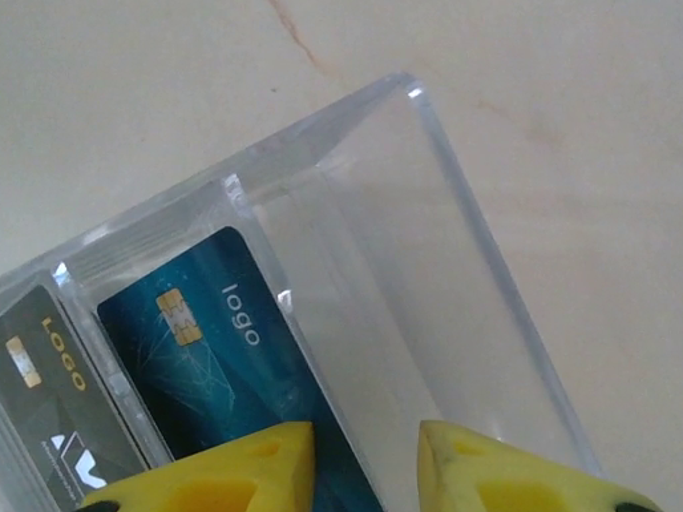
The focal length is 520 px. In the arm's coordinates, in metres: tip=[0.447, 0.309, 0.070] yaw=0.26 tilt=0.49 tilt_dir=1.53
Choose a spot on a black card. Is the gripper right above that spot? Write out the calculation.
Black card: at (44, 374)
Spot straight below the gripper: (338, 384)
Gap right in the picture ~ -0.060 m
Gap up in the picture ~ 0.012 m
Picture right, in the arm's axes = (cos(yaw), sin(yaw)) = (cos(0.26), sin(0.26)) = (0.966, 0.257)
Picture up, in the arm's axes = (-sin(yaw), cos(yaw)) = (-0.257, 0.966)
Move = gap right * picture right + gap up * picture up = -0.060 * (0.966, 0.257) + 0.012 * (-0.257, 0.966) = (-0.061, -0.004) m
Target = tip + move = (0.447, 0.309) + (-0.061, -0.004) = (0.386, 0.305) m
Length of the move = sqrt((-0.061)**2 + (-0.004)**2) = 0.061 m
Lined up (within 0.02 m)? 0.061 >= 0.02, so no
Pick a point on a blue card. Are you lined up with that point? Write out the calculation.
Blue card: at (203, 327)
Spot straight below the gripper: (338, 384)
Gap right in the picture ~ -0.028 m
Gap up in the picture ~ 0.022 m
Picture right, in the arm's axes = (cos(yaw), sin(yaw)) = (cos(0.26), sin(0.26)) = (0.966, 0.257)
Picture up, in the arm's axes = (-sin(yaw), cos(yaw)) = (-0.257, 0.966)
Move = gap right * picture right + gap up * picture up = -0.028 * (0.966, 0.257) + 0.022 * (-0.257, 0.966) = (-0.033, 0.014) m
Target = tip + move = (0.447, 0.309) + (-0.033, 0.014) = (0.414, 0.323) m
Length of the move = sqrt((-0.033)**2 + 0.014**2) = 0.036 m
Lined up (within 0.02 m)? 0.036 >= 0.02, so no
